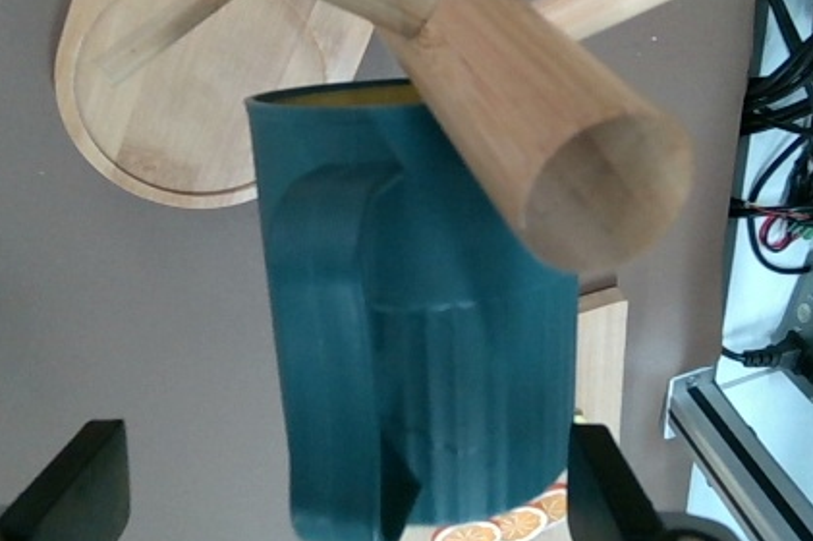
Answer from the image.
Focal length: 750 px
Of the two objects the teal cup and the cutting board at (163, 132), which is at the greater distance from the gripper's fingertips?
the cutting board

When the handle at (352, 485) is moved over to the cutting board at (163, 132), does it end up farther from the camera or closer to it?
farther

From the handle, which vertical direction in the image leads to the teal cup? Say up or down.
up

In the picture, would the handle be moved right or left to get to the cutting board at (163, 132)?
left

